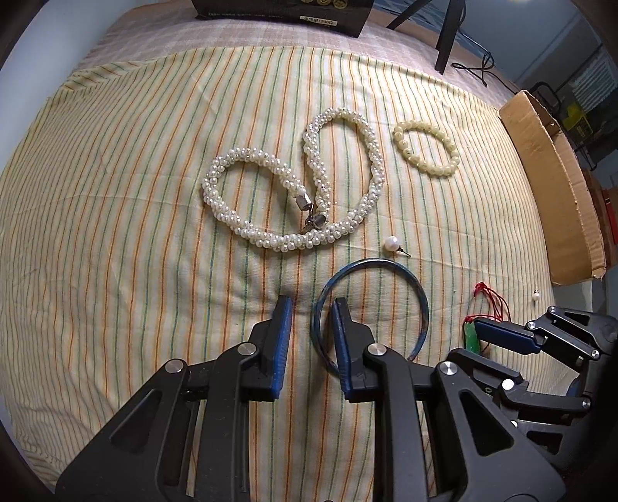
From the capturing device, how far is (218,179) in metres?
0.13

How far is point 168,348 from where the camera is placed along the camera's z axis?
0.327 ft

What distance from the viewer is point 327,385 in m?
0.11

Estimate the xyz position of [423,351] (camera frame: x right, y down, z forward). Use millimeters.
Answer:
(70, 66, 124)

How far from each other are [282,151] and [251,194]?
0.04 metres

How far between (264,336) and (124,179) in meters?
0.13

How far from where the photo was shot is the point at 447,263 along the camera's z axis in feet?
0.46

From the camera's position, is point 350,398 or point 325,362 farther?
point 325,362

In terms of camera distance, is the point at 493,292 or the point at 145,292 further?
the point at 493,292

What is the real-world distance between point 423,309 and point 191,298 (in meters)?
0.13

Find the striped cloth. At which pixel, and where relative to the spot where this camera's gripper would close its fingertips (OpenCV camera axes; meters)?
[115,192], offset (-0.123, -0.067, -0.019)

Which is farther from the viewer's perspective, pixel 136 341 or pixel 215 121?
pixel 215 121

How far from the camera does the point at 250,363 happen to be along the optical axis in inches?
2.87

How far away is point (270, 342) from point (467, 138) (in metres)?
0.25

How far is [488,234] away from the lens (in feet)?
0.51

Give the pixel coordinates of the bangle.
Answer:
(422, 305)

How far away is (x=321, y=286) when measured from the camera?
0.405 feet

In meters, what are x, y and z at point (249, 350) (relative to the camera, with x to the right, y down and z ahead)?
(-0.022, 0.038, 0.078)

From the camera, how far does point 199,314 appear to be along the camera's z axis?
4.24 inches
